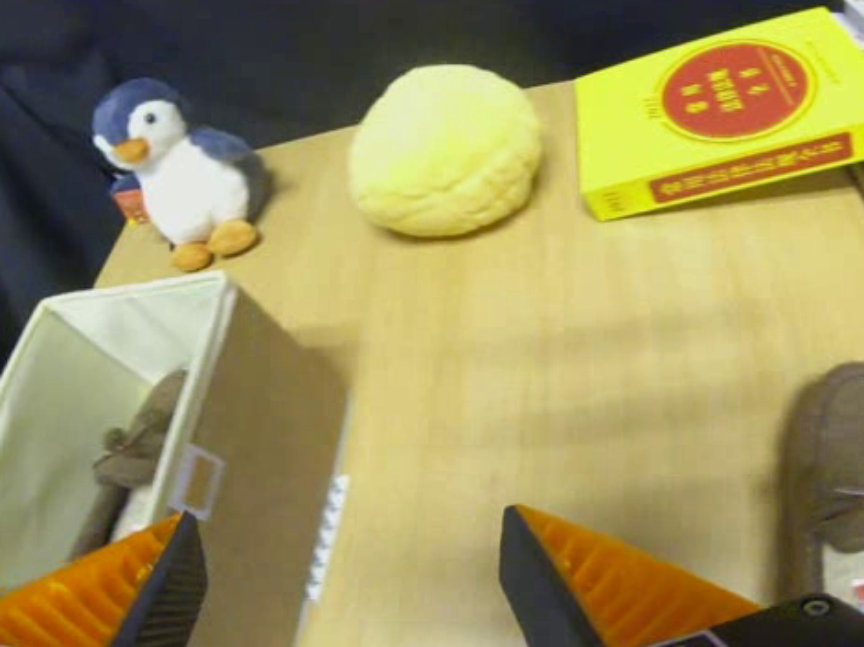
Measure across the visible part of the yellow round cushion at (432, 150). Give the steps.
True size ≈ 15.6 cm
Edge pixels: (350, 150), (541, 150)
Size in pixels = 541 − 350 = 191 px
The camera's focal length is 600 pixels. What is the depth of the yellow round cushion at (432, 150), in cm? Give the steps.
Distance = focal length × true size / size in pixels = 600 × 15.6 / 191 = 49.0 cm
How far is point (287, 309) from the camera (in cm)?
55.5
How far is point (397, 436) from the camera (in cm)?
42.0
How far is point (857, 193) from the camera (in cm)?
35.3
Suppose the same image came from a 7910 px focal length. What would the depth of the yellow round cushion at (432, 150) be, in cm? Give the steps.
Distance = focal length × true size / size in pixels = 7910 × 15.6 / 191 = 646.1 cm
